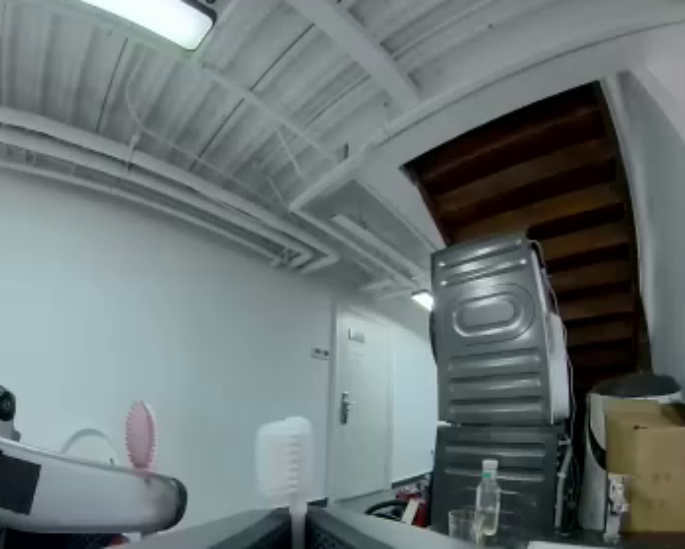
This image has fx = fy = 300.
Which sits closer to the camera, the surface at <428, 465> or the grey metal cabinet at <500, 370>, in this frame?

grey metal cabinet at <500, 370>

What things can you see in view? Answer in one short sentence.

I can see a pink brush, a clear bottle, a glass, two stacked grey metal units, a cardboard box, a door and the underside of a staircase.

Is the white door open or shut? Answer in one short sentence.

The white door is shut.

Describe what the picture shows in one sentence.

It shows a white-walled indoor space with exposed ceiling pipes, stacked grey appliance-like units under a wooden staircase, and part of a robot arm and gripper in the foreground.

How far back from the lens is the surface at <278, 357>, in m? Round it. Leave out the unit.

2.4

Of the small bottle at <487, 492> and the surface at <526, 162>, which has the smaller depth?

small bottle at <487, 492>

